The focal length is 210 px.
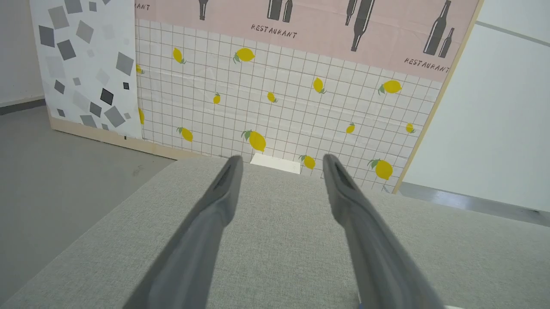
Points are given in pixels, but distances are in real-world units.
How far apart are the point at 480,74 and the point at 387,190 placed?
67.6 centimetres

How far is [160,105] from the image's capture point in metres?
0.95

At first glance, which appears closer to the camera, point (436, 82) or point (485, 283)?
point (485, 283)

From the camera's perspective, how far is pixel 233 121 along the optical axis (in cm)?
93.7

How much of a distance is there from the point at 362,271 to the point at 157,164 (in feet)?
3.64

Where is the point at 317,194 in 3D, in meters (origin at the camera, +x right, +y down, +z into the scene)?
(0.083, 0.090, 0.391)

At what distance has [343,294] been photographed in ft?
0.73

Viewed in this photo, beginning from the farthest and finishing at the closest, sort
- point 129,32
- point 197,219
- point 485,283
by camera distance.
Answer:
point 129,32 → point 485,283 → point 197,219

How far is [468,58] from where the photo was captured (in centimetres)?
89.4

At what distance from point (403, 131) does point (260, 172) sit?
0.71 m

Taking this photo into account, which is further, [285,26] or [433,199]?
[433,199]

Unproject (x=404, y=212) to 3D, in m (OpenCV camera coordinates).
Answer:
(0.247, 0.125, 0.388)

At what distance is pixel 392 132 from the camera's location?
2.843 ft

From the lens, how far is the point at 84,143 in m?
1.05

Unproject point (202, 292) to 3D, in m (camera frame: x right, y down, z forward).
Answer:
(-0.022, 0.045, 0.063)

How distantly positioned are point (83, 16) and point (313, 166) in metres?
1.16

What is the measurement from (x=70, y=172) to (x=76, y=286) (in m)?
0.93

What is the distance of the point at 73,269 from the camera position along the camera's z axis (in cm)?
21.5

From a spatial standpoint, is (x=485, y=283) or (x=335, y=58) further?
(x=335, y=58)

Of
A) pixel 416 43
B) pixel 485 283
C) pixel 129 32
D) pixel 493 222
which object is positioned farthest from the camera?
pixel 129 32

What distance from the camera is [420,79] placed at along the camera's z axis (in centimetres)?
78.2

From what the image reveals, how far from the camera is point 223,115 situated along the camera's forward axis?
0.93m

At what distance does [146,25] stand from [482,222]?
3.919ft
